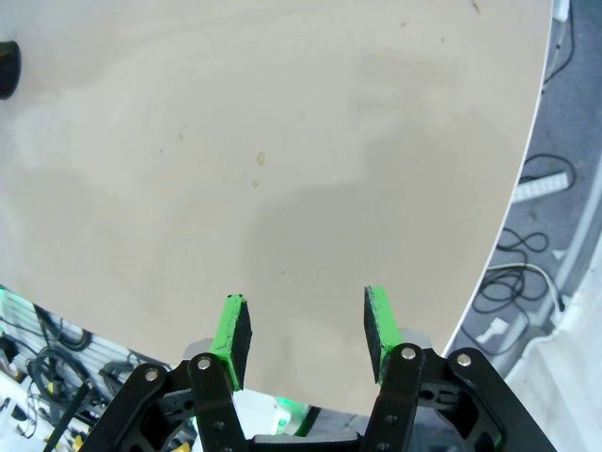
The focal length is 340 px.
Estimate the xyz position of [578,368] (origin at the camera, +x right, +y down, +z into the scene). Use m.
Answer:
(1.068, 0.524, 0.927)

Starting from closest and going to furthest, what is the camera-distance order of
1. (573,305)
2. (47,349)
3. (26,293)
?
1. (26,293)
2. (47,349)
3. (573,305)

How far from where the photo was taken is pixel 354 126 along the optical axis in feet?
0.866

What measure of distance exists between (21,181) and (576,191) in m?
1.613

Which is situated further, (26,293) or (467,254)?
(26,293)

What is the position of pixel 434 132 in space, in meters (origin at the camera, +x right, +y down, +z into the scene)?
(0.107, -0.081, 0.255)

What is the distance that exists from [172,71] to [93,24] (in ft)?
0.387

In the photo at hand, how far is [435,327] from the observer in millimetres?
324

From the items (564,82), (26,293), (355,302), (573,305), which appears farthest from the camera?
(573,305)

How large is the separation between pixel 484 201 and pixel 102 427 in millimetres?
303

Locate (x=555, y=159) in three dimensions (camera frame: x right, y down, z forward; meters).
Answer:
(0.954, -0.275, 1.012)

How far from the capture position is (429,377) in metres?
0.094

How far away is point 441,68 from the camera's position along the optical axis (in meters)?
0.234

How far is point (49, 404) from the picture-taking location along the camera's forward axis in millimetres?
673

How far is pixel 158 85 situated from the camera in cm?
27.1

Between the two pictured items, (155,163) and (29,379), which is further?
(29,379)

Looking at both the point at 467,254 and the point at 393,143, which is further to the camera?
the point at 467,254

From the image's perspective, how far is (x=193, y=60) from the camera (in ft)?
0.851

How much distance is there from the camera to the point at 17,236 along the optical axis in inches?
14.71

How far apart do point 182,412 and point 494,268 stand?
1.360 metres

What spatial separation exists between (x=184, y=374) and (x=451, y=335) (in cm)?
30.7

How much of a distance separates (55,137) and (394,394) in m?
0.408

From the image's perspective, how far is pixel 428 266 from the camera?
30.0 cm
